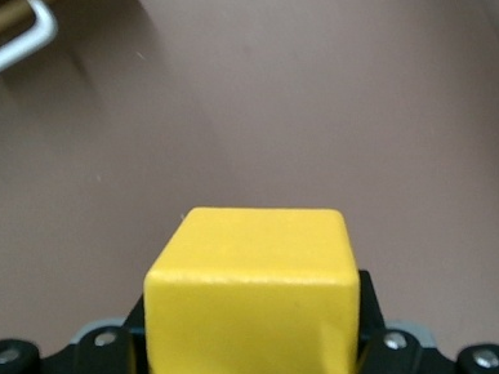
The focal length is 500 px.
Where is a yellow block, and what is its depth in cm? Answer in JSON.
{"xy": [252, 290], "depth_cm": 11.6}
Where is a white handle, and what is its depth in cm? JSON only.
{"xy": [40, 35], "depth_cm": 41.5}
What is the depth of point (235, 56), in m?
0.572
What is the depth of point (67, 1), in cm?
56.3
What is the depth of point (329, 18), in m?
0.580
